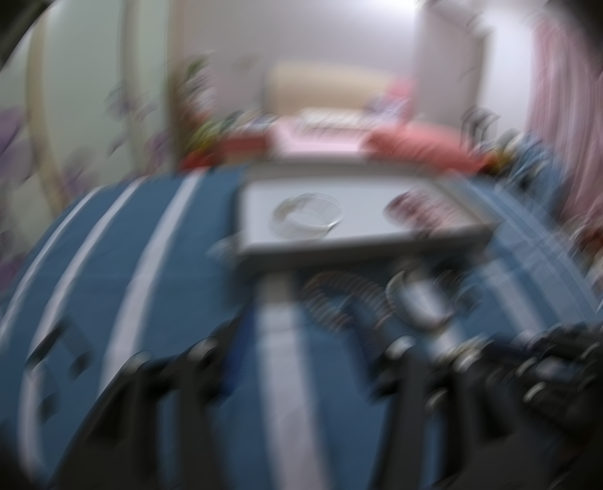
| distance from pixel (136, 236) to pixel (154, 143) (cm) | 154.3 |
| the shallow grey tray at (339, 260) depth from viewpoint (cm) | 19.9 |
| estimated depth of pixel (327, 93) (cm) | 179.5 |
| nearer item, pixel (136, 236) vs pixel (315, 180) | pixel (136, 236) |
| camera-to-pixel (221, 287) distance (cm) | 18.6 |
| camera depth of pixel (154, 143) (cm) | 130.5 |
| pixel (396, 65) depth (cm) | 169.8 |
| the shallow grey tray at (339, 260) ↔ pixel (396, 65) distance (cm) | 255.3 |
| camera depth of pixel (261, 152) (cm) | 180.7 |
